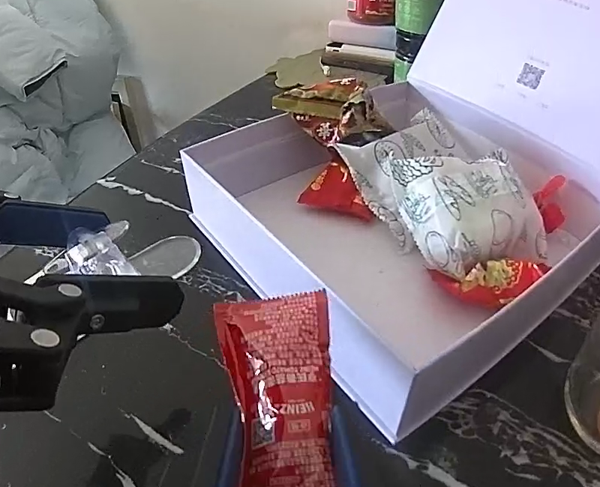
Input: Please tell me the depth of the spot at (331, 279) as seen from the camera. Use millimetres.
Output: It's about 284 millimetres away.
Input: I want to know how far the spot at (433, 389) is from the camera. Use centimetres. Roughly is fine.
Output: The spot at (433, 389) sits about 19 centimetres away.
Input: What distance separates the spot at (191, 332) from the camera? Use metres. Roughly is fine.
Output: The spot at (191, 332) sits about 0.26 metres away.
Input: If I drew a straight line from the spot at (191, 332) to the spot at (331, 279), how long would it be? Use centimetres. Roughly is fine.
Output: That's roughly 9 centimetres.
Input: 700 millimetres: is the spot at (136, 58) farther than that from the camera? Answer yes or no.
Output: Yes
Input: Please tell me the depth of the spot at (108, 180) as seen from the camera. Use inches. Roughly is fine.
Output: About 16 inches from the camera.
